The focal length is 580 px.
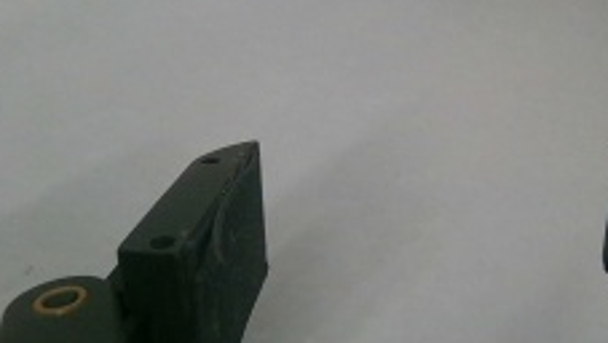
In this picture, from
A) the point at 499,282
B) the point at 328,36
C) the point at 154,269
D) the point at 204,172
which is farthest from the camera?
the point at 328,36

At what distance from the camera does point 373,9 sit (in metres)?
0.18

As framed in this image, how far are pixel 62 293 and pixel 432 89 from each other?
0.425 ft

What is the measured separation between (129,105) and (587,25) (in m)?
0.17

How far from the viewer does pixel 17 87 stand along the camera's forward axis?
14.4 centimetres

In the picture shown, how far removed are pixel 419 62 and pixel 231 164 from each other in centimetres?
10.4

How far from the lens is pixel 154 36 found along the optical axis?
0.525 feet

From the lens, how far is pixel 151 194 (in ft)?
0.46

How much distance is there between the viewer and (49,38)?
15.2cm

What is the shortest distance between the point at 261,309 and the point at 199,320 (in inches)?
2.52

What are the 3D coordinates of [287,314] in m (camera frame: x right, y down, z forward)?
(-0.003, 0.033, 0.135)

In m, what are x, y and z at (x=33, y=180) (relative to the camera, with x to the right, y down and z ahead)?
(-0.059, 0.002, 0.135)

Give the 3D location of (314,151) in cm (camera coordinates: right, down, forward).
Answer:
(0.3, -0.5, 15.6)

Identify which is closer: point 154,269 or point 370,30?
point 154,269

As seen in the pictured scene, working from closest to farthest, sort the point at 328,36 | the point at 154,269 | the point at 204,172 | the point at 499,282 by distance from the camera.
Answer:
the point at 154,269
the point at 204,172
the point at 499,282
the point at 328,36

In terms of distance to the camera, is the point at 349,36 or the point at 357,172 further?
the point at 349,36

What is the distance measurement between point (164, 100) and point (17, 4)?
0.04 metres

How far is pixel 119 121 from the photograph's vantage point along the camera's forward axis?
14.7 centimetres

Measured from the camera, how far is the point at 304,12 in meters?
0.18

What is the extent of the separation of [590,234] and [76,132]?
14.4 centimetres

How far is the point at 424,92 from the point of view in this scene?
17.5cm

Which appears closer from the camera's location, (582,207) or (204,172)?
(204,172)

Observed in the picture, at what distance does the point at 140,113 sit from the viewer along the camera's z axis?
5.87 inches
